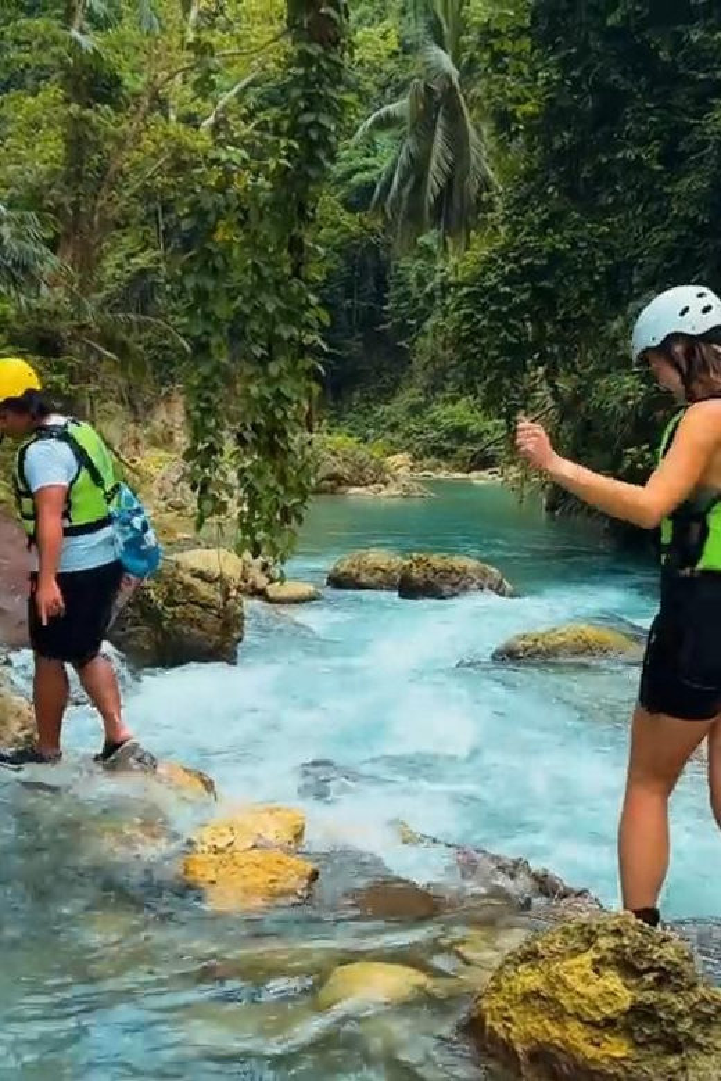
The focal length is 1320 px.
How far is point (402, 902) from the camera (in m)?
4.13
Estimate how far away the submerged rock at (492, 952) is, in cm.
356.2
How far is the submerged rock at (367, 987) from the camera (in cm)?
324.8
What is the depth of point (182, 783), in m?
5.30
